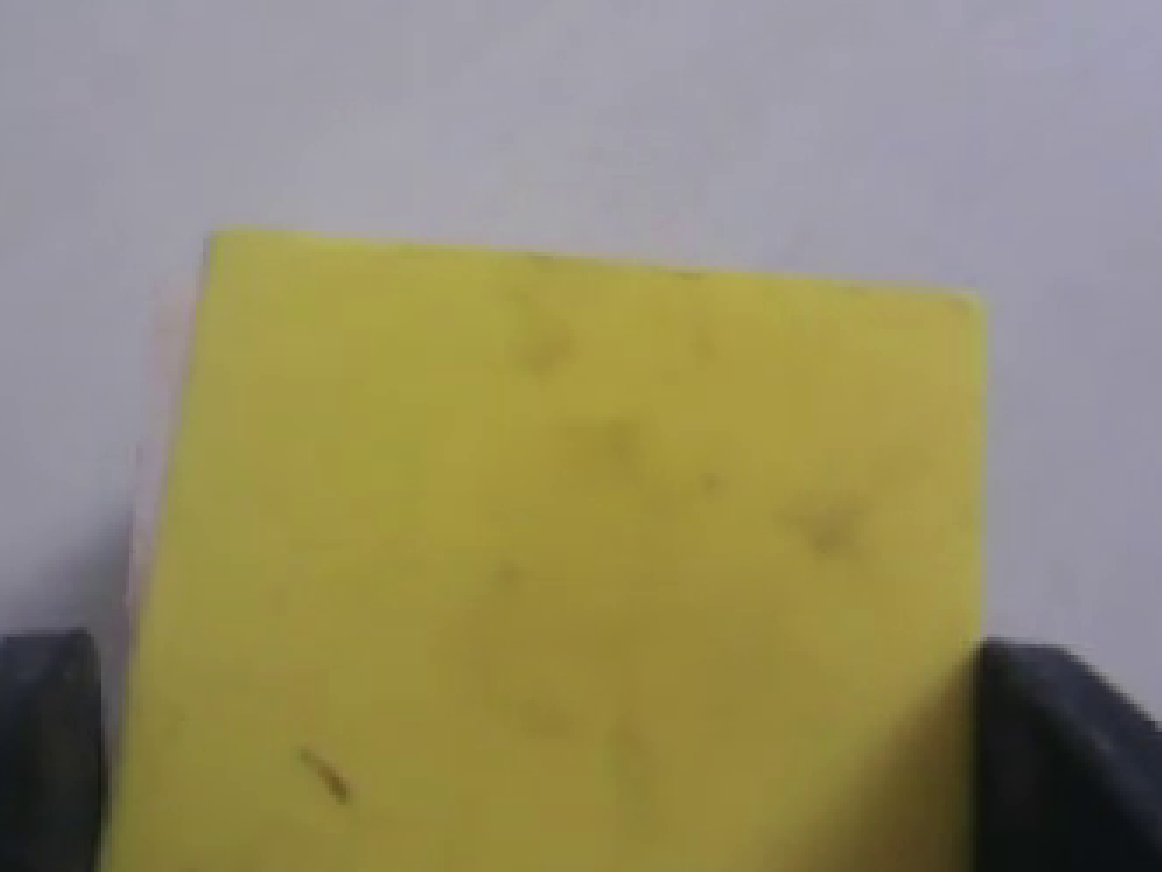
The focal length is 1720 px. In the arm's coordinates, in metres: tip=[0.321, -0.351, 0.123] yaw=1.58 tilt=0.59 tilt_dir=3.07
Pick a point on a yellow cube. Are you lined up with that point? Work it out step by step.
Yellow cube: pixel (544, 803)
Where the gripper would land: (557, 767)
Gap right in the image ≈ -0.001 m
Gap up in the image ≈ -0.002 m
Image right, in the arm's axes = (cos(yaw), sin(yaw)) = (cos(1.58), sin(1.58)) = (-0.009, 1.000)
Image up, in the arm's axes = (-sin(yaw), cos(yaw)) = (-1.000, -0.009)
Move = gap right · image right + gap up · image up = -0.001 · (-0.009, 1.000) + (-0.002) · (-1.000, -0.009) = (0.002, -0.001) m
Target = tip + move = (0.321, -0.351) + (0.002, -0.001) = (0.323, -0.352) m
Distance to move = √(0.002² + (-0.001)²) = 0.002 m
Lined up (within 0.02 m)? 0.002 < 0.02, so yes
